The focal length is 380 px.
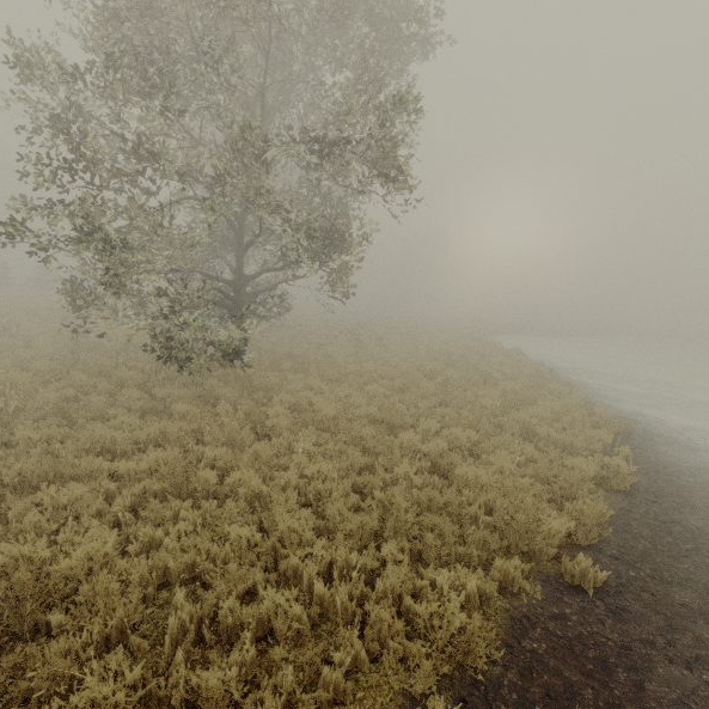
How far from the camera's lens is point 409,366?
670 inches

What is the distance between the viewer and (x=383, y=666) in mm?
3933

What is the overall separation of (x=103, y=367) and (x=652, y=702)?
13.8 metres

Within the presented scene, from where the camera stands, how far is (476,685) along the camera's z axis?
3.87 metres

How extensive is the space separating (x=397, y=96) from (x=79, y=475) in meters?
9.88

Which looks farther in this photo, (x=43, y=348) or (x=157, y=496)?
(x=43, y=348)

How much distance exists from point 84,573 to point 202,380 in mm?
7372

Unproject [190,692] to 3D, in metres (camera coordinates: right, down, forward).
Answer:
(-1.38, 2.85, 3.26)

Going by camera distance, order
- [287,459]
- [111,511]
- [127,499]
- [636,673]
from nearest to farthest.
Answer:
1. [636,673]
2. [111,511]
3. [127,499]
4. [287,459]

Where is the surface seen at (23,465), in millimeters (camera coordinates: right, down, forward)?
(-5159, 1737, 6045)

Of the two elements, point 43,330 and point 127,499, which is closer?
point 127,499

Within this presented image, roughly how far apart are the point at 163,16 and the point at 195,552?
37.6 ft

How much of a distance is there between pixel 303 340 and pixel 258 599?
692 inches

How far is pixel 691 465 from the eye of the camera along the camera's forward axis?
32.8 ft

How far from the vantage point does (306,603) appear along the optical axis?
4.53 m

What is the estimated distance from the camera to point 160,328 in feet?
33.8

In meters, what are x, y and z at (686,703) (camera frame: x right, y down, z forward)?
(3.39, 3.56, 3.89)

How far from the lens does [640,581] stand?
5.54m

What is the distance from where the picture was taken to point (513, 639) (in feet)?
14.5

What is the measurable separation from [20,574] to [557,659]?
226 inches

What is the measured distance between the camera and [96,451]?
7.21m

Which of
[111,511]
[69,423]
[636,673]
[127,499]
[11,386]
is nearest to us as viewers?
[636,673]

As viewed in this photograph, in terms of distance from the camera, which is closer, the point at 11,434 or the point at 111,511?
the point at 111,511
